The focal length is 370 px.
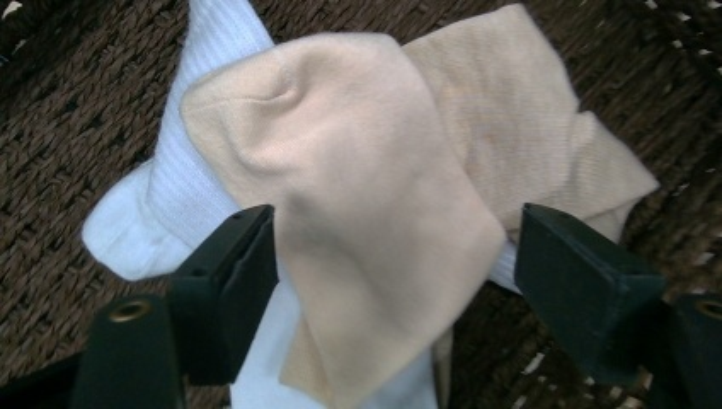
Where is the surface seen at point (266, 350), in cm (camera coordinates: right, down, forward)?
(-3.6, 5.5, 14.1)

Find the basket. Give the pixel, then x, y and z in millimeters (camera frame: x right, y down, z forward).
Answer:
[60,111], at (-122, -38, 149)

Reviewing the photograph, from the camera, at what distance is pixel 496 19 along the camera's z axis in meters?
0.134

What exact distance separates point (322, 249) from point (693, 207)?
0.501 feet

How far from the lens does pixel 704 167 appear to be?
0.163m

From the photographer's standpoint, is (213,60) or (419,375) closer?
(213,60)

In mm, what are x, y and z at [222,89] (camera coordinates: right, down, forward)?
(-40, -33, 106)

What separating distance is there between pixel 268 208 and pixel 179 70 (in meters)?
0.059

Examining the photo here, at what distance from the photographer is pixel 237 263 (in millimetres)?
74

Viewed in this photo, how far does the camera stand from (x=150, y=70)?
0.502ft

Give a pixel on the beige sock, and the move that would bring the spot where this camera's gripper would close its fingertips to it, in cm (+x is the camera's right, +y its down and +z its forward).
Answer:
(375, 205), offset (-0.5, -0.7, 1.0)

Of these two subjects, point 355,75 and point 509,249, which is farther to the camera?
point 509,249

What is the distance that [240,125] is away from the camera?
0.353 feet

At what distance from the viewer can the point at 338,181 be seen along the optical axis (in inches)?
4.67

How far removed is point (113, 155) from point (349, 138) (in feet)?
0.344

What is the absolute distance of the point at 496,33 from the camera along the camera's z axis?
134mm

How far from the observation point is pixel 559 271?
80mm

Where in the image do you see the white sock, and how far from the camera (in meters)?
(160, 196), 0.128 meters

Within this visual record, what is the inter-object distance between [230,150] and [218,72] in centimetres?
2.3

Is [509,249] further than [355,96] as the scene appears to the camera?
Yes
